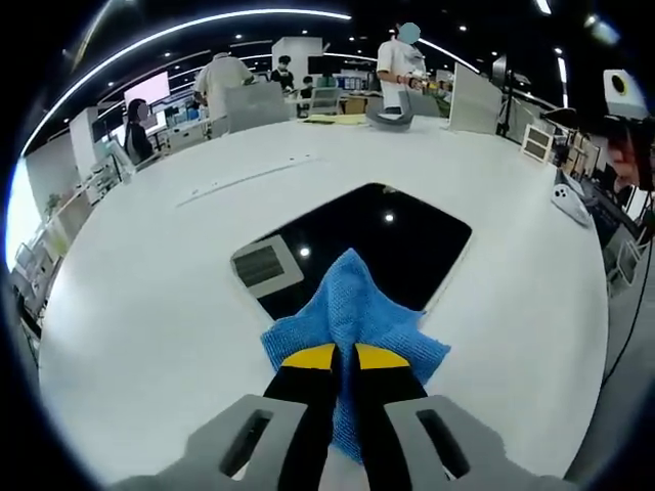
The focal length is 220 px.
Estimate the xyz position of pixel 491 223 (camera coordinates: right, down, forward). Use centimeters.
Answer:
(20.9, -3.7, 24.1)

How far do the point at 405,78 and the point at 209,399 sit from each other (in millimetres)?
1634

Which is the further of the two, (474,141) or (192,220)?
(474,141)

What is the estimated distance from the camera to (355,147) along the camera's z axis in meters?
0.46

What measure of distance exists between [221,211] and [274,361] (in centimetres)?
23.2

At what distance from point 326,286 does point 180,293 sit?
0.14m

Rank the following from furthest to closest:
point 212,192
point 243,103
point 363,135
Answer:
point 243,103, point 363,135, point 212,192

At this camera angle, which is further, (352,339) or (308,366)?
(352,339)

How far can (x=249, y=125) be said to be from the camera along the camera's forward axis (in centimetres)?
122.3

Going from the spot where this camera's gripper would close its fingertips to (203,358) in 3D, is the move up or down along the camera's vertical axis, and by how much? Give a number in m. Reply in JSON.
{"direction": "down", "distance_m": 0.028}

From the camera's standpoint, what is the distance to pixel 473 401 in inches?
3.77

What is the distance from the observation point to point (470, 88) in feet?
2.31

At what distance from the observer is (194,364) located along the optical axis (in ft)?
0.38

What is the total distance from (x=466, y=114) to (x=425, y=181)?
36.20 inches

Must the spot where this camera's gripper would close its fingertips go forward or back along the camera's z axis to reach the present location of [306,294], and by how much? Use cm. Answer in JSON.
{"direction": "forward", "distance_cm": 3.7}

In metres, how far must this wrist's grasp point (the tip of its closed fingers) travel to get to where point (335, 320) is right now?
0.009

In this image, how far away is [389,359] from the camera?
0.09m

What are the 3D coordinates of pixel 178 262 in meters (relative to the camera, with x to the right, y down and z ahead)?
(-0.178, 0.013, 0.191)

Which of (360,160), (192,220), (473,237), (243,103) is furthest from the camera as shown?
(243,103)

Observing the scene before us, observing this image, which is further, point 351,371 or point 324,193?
point 324,193

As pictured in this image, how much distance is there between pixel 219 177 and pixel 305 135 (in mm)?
323

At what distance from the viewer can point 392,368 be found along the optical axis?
78 millimetres

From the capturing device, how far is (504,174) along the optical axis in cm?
41.0

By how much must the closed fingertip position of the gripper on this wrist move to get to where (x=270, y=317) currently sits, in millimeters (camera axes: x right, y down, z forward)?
(-47, -2, 23)

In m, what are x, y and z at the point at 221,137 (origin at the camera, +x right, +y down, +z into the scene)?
(-0.486, -0.468, 0.710)

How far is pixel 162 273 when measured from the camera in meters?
0.18

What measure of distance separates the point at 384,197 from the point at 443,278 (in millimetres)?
138
